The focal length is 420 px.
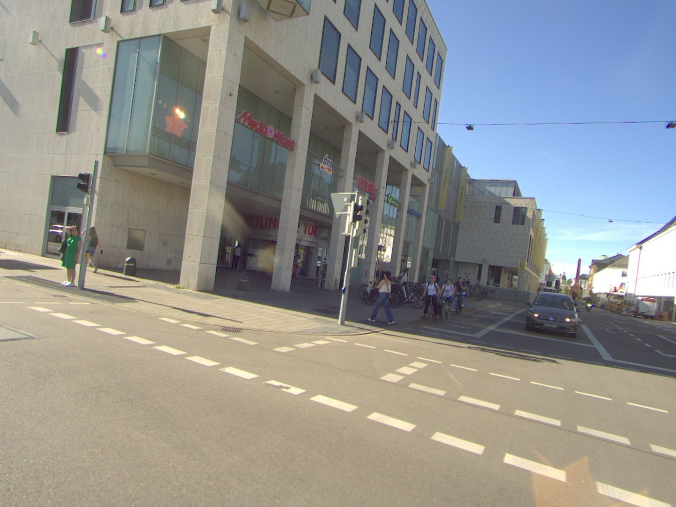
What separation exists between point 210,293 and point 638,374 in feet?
41.3

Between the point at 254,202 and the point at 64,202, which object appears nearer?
the point at 64,202

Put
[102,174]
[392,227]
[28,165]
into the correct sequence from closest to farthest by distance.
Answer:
[102,174] → [28,165] → [392,227]

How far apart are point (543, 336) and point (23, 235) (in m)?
22.8

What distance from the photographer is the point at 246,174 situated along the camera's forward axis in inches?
826

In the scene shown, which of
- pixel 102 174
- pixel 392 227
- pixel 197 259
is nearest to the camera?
pixel 197 259

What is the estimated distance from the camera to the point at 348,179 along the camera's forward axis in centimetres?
2376

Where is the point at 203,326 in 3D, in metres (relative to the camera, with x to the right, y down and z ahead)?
(-2.92, 1.52, 8.82)

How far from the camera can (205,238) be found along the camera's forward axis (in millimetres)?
14534

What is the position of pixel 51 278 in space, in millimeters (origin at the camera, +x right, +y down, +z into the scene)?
(-9179, 762, 12882)

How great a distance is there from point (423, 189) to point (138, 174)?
25.3 metres

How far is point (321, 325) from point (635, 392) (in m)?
6.80

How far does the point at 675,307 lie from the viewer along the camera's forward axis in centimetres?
5710

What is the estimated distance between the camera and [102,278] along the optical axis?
14.5 meters

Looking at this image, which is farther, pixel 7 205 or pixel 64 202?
pixel 7 205

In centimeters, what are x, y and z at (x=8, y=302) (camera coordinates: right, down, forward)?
(-668, 96, 809)

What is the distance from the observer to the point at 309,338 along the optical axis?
30.2ft

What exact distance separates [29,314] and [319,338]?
5.57 metres

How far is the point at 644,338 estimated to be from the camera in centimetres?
1998

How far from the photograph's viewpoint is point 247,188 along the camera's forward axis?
833 inches

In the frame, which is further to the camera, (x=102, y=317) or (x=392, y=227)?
(x=392, y=227)

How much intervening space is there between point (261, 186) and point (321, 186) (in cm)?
638

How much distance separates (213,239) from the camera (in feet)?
48.8
